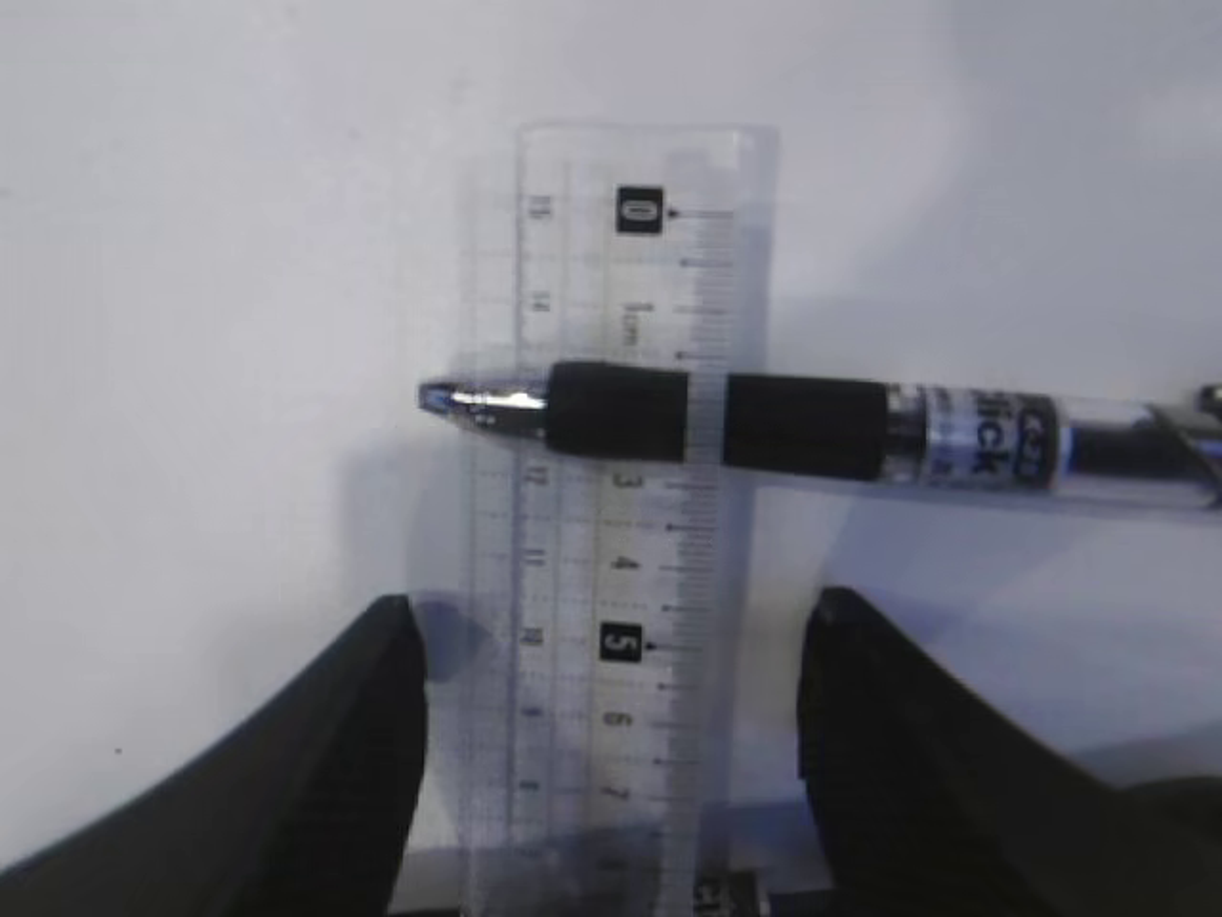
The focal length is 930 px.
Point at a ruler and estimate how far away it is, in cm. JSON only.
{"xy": [604, 256], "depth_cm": 11.3}
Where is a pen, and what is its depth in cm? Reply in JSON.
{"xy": [825, 428], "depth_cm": 10.5}
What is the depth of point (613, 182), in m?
0.111
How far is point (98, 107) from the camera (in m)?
0.115
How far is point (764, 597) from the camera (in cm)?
12.1
